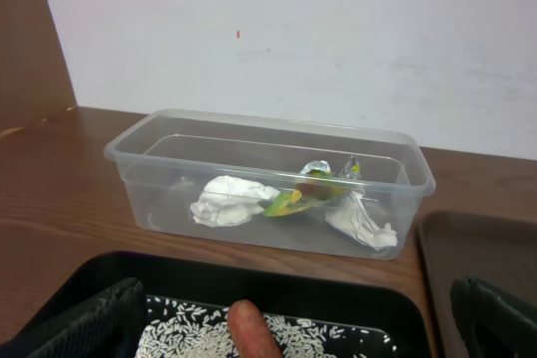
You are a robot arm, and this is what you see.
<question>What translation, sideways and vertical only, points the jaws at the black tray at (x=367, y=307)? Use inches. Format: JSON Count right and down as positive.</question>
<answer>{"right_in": 2.3, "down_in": 5.4}</answer>
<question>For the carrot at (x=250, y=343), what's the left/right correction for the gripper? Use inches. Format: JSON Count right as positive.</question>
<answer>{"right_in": -1.3}</answer>
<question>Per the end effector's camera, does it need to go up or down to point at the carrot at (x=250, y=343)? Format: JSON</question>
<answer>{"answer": "down"}</answer>
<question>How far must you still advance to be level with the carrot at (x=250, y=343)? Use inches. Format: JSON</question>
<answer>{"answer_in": 3.3}</answer>
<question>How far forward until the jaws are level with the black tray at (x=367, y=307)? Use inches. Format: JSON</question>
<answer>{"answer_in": 4.7}</answer>
